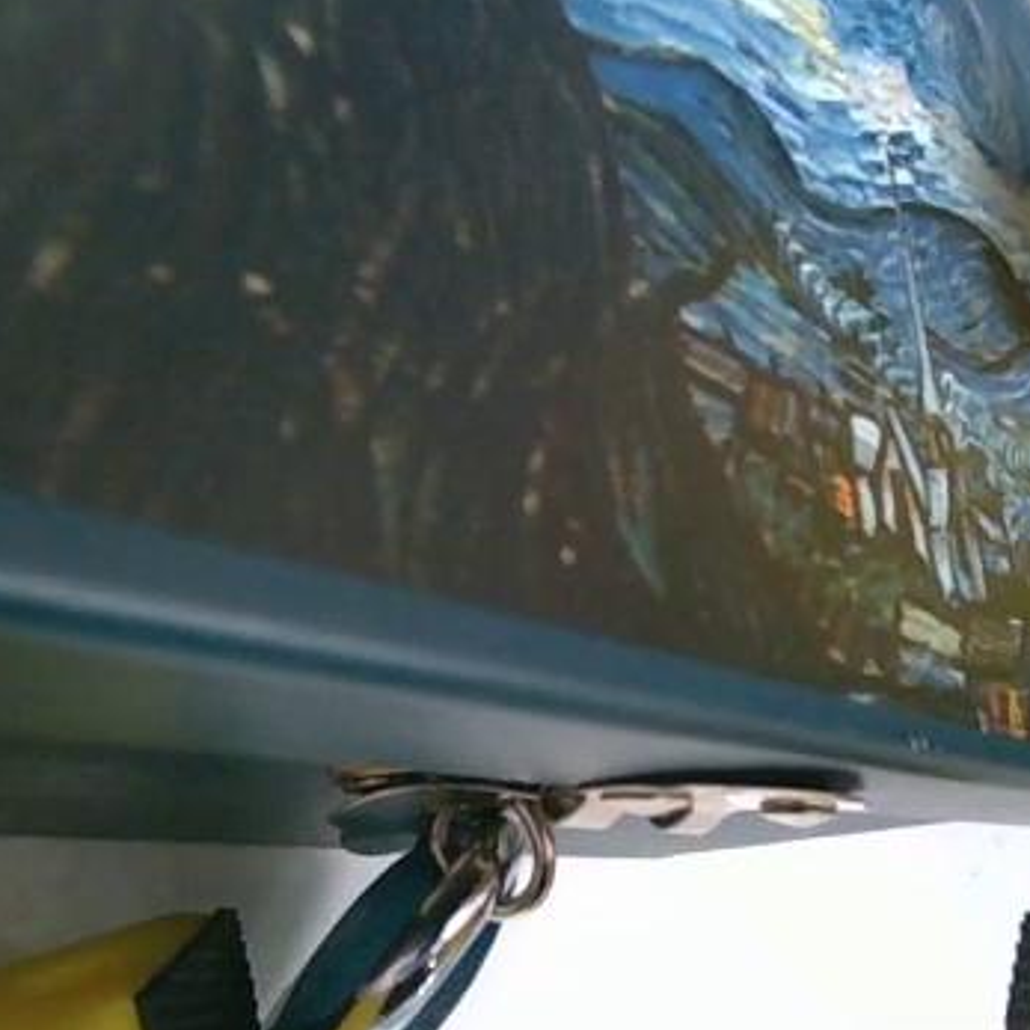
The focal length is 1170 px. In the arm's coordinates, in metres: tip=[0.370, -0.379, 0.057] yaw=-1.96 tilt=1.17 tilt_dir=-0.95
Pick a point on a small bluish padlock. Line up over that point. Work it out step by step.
Small bluish padlock: at (375, 981)
Where the gripper would land: (309, 998)
Error right in the image ≈ -0.014 m (as if seen from straight overhead; perspective puts the point's pixel right of the landing spot)
Error up in the image ≈ -0.002 m
Image right, in the arm's axes = (cos(yaw), sin(yaw)) = (cos(-1.96), sin(-1.96)) = (-0.379, -0.925)
Image up, in the arm's axes = (-sin(yaw), cos(yaw)) = (0.925, -0.379)
Move = error right * image right + error up * image up = -0.014 * (-0.379, -0.925) + (-0.002) * (0.925, -0.379) = (0.003, 0.014) m
Target = tip + move = (0.370, -0.379) + (0.003, 0.014) = (0.373, -0.365) m
Distance to move = sqrt(0.003^2 + 0.014^2) = 0.014 m
Lined up already (within 0.02 m)? 0.014 < 0.02, so yes
